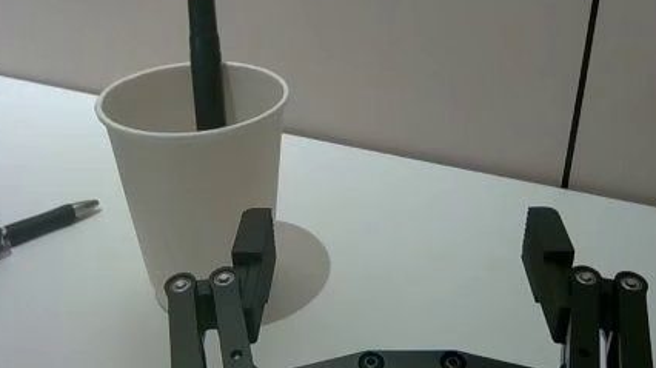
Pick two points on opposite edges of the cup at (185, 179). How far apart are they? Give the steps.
True size ≈ 7.2 cm
Edges: (127, 198), (279, 150)
Apparent size = √((279 - 127)² + (198 - 150)²) = 159 px
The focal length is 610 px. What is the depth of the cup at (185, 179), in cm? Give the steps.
Distance from the camera = focal length · true size / apparent size = 610 · 7.2 / 159 = 27.6 cm
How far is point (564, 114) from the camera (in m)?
0.42
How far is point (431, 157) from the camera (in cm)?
46.7
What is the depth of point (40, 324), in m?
0.30
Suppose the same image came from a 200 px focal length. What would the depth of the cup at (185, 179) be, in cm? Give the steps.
Distance from the camera = focal length · true size / apparent size = 200 · 7.2 / 159 = 9.1 cm
